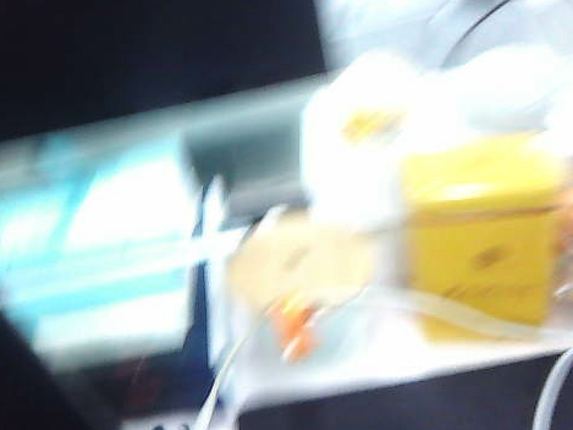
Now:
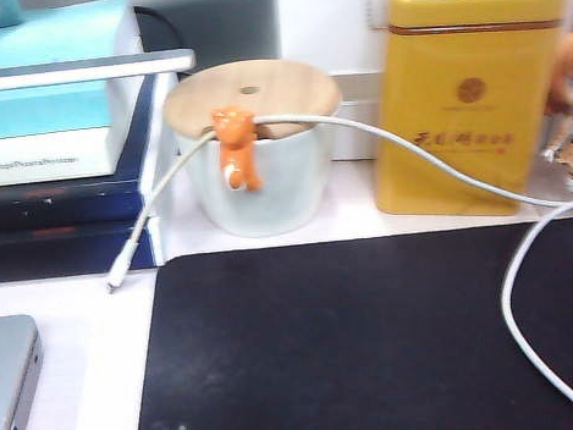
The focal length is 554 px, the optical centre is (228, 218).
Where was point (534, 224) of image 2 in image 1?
[559, 358]
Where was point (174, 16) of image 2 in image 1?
[214, 145]
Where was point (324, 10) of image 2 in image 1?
[352, 177]
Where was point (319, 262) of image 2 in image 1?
[372, 405]
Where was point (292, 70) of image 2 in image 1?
[330, 230]
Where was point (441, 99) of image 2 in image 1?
[465, 263]
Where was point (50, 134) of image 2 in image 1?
[132, 312]
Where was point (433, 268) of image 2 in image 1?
[472, 408]
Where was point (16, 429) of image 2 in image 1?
out of view
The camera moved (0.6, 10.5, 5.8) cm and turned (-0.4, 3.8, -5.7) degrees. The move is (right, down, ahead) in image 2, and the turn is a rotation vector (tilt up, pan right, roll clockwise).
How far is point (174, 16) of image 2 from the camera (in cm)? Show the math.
In image 1: (214, 145)
Lens distortion: small
Corrected for the turn = (214, 145) rotated by (0.4, -3.8, 5.7) degrees = (185, 138)
Shift in y = 138 - 16 = 122 px
Pixels from centre = 138 - 218 = -80 px
Depth = (focal length * move down - pixels from centre * move ahead) / shift = (554 * 10.5 - (-80) * 5.8) / 122 = (5817 - (-464)) / 122 = 6281 / 122 = 51.5 cm
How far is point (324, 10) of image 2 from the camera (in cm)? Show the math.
In image 1: (352, 177)
Lens distortion: small
Corrected for the turn = (352, 177) rotated by (0.4, -3.8, 5.7) degrees = (318, 184)
Shift in y = 184 - 10 = 174 px
Pixels from centre = 184 - 218 = -34 px
Depth = (focal length * move down - pixels from centre * move ahead) / shift = (554 * 10.5 - (-34) * 5.8) / 174 = (5817 - (-197.2)) / 174 = 6014.2 / 174 = 34.6 cm
